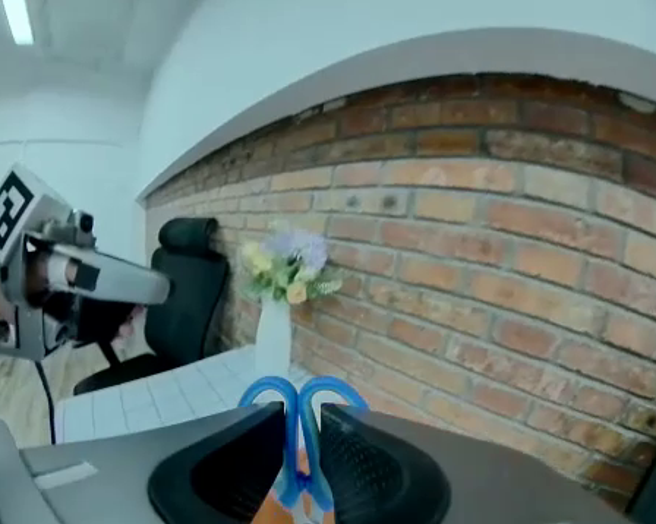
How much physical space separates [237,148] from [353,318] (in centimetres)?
75.4

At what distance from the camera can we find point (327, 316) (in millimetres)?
526

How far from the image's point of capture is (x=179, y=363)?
78.3 centimetres

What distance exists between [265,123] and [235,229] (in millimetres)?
385

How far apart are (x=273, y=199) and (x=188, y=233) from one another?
0.491m

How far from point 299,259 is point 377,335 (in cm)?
22.7

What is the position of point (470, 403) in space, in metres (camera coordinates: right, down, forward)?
(0.269, 0.244, 0.321)

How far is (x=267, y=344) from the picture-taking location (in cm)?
50.1

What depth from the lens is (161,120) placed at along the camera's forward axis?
1.117 metres

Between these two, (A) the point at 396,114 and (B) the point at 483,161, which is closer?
(B) the point at 483,161

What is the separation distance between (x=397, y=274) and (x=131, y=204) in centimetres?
307.5

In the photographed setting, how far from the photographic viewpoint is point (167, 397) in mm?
348

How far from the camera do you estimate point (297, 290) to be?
16.51 inches

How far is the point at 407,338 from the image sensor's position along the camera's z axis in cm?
40.6

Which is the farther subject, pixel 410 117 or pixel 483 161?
pixel 410 117

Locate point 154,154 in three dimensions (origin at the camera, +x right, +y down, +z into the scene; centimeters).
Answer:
(-116.5, -79.9, 122.1)

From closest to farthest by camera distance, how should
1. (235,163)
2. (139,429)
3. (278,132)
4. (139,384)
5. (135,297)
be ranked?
(135,297) < (139,429) < (139,384) < (278,132) < (235,163)

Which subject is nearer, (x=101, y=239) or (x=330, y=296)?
(x=330, y=296)

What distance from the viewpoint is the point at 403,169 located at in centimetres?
41.5

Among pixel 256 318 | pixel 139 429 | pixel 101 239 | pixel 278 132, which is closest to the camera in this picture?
pixel 139 429

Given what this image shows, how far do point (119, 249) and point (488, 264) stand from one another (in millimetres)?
3247

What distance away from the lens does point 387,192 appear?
0.437 metres

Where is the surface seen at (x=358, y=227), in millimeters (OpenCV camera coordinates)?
(64, -74, 479)
